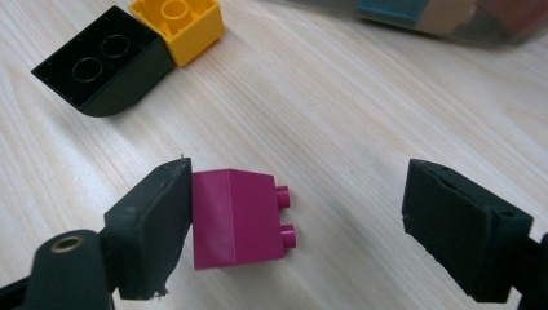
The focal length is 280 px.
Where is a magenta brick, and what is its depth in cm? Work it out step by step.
Position in the image: (235, 215)
Endpoints: (241, 171), (245, 264)
Size in the image = √((245 - 241)² + (264 - 171)²) = 93 px
Real size ≈ 3.2 cm
Depth = focal length × real size / size in the image = 280 × 3.2 / 93 = 9.6 cm
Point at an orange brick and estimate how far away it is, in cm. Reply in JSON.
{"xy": [176, 20], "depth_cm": 13.3}
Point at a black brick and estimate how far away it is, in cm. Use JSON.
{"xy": [104, 61], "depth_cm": 12.6}
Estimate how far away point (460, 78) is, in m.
0.148
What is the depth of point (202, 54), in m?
0.151
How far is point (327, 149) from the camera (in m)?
0.133
